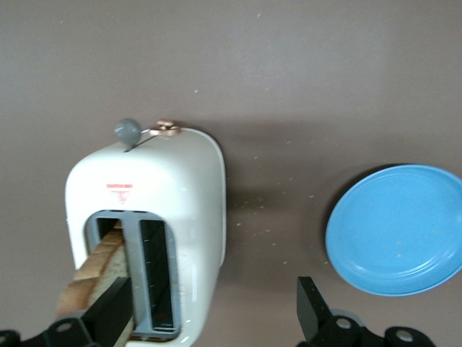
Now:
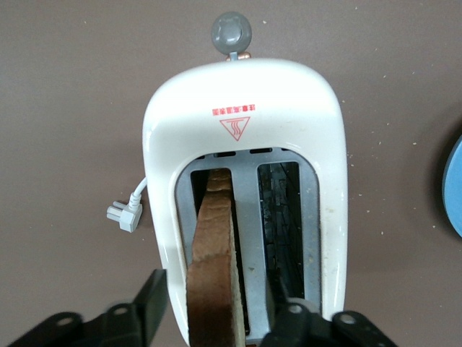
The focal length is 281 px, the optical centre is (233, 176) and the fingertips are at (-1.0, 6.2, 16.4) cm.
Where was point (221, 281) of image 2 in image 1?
[80, 297]
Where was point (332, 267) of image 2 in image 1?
[188, 291]
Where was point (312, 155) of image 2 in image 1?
[170, 219]
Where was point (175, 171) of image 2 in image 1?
[85, 217]
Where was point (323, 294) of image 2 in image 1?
[181, 309]
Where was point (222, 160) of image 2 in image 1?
[115, 214]
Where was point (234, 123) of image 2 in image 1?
[120, 194]
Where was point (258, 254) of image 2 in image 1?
[140, 276]
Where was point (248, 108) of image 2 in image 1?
[128, 186]
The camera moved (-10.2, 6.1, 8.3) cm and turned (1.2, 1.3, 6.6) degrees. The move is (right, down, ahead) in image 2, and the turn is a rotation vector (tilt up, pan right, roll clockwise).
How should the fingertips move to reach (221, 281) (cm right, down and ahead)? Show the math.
In image 1: (80, 297)
Lens distortion: small
Without the rotation = (80, 297) rotated by (-1.2, -1.3, -6.6) degrees = (86, 323)
Disparity in x = 86 − 221 = -135 px
Pixels from centre = 86 − 233 = -147 px
Depth = (focal length × move right − pixels from centre × move ahead) ÷ disparity = (281 × (-10.2) − (-147) × 8.3) ÷ (-135) = (-2866.2 − (-1220.1)) ÷ (-135) = -1646.1 ÷ (-135) = 12.2 cm
Right of the camera = (x − centre x) × depth ÷ focal length = (221 − 233) × 12.2 ÷ 281 = -0.5 cm
Down from the camera = (y − centre y) × depth ÷ focal length = (281 − 176) × 12.2 ÷ 281 = 4.6 cm
Offset = (right, down, depth) − fingertips = (-0.5, 4.6, 12.2) − (-1.0, 6.2, 16.4) = (0.5, -1.6, -4.2) cm
Between the fingers? no
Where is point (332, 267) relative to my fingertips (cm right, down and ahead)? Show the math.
In image 1: (188, 291)
Lens distortion: small
Without the rotation = (188, 291) rotated by (-1.2, -1.3, -6.6) degrees = (195, 303)
Disparity in x = 195 − 332 = -137 px
Pixels from centre = 195 − 233 = -38 px
Depth = (focal length × move right − pixels from centre × move ahead) ÷ disparity = (281 × (-10.2) − (-38) × 8.3) ÷ (-137) = (-2866.2 − (-315.4)) ÷ (-137) = -2550.8 ÷ (-137) = 18.6 cm
Right of the camera = (x − centre x) × depth ÷ focal length = (332 − 233) × 18.6 ÷ 281 = 6.6 cm
Down from the camera = (y − centre y) × depth ÷ focal length = (267 − 176) × 18.6 ÷ 281 = 6.0 cm
Offset = (right, down, depth) − fingertips = (6.6, 6.0, 18.6) − (-1.0, 6.2, 16.4) = (7.6, -0.2, 2.2) cm
Between the fingers? no
